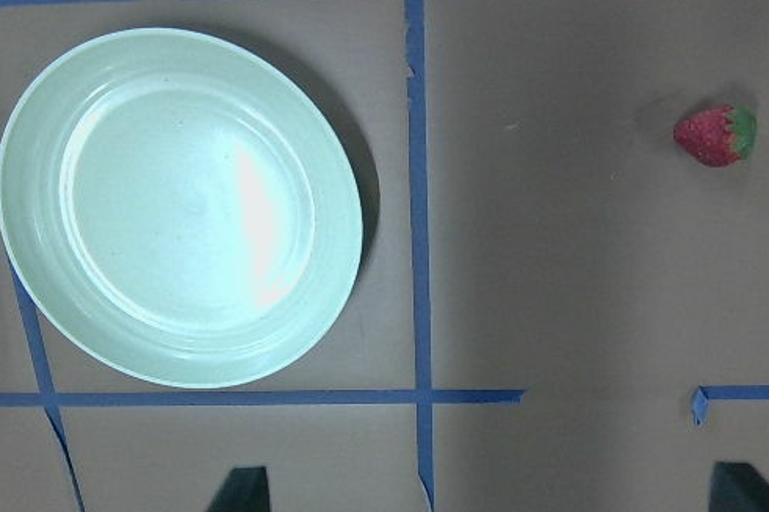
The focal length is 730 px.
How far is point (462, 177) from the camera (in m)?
0.41
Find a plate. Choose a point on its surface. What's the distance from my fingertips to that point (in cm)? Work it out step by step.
Where the fingertips would meet: at (488, 481), depth: about 15.9 cm
Plate: at (177, 201), depth: about 41.1 cm
Forward = object depth - fingertip depth = 41.1 - 15.9 = 25.2 cm
Right of the fingertips: about -15.6 cm
Down from the fingertips: about -9.6 cm
Distance = sqrt(forward^2 + right^2 + down^2) = sqrt(25.2^2 + (-15.6)^2 + (-9.6)^2) = 31.2 cm
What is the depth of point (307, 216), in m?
0.41
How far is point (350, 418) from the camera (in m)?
0.47
